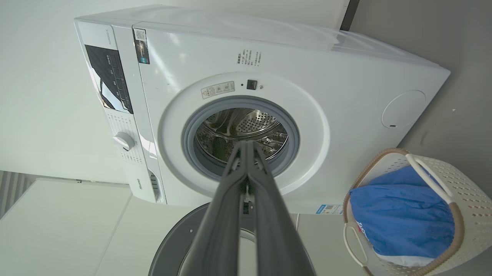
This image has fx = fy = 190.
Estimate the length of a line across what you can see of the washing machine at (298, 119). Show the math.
Actual span ~ 81.8 cm
Edges: (98, 97), (407, 132)
Span in the image = sqrt((407 - 98)**2 + (132 - 97)**2) = 311 px
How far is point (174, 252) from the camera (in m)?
0.565
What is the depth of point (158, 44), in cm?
37.0
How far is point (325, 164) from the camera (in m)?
0.585
